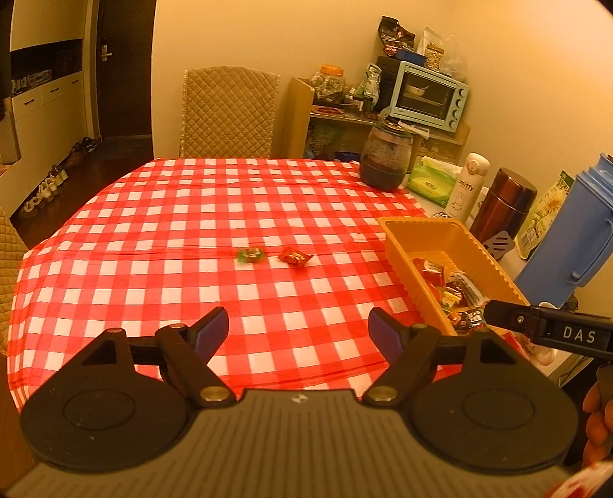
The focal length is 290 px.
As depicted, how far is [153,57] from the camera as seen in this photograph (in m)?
1.07

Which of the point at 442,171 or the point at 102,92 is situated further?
the point at 102,92

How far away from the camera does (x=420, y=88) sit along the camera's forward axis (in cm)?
118.2

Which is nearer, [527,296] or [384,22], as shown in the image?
[527,296]

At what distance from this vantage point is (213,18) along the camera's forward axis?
102.2cm

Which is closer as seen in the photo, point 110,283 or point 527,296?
point 110,283

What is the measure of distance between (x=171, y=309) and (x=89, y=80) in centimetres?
310.2

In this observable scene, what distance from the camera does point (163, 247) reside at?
0.43 meters

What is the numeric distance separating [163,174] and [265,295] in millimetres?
430

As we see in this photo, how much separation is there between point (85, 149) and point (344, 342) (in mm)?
3017

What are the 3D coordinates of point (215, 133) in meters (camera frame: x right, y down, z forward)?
(-0.370, -0.487, 1.187)

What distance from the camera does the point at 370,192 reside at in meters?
0.69

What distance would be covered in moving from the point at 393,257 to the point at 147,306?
0.39 meters

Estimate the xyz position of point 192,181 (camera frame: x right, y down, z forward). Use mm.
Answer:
(-239, -136, 609)

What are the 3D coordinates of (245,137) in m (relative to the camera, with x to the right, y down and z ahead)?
(-0.242, -0.477, 1.238)

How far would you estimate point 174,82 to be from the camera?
1183mm

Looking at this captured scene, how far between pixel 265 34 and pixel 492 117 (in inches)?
46.74

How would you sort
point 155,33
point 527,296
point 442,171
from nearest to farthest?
point 527,296 → point 442,171 → point 155,33

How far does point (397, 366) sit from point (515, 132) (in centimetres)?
139.6

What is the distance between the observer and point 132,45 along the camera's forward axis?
2.00 m

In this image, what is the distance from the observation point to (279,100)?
1.37 metres

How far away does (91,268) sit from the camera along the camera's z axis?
1.199 feet

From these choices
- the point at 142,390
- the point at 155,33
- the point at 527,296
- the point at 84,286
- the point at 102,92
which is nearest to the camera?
the point at 142,390
